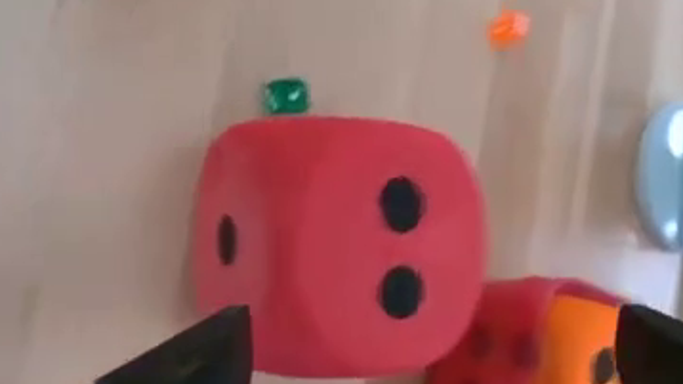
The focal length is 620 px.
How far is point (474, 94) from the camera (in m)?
0.318
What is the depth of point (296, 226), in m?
0.173
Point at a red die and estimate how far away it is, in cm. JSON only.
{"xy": [334, 245], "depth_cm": 17.8}
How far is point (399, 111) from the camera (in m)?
0.291
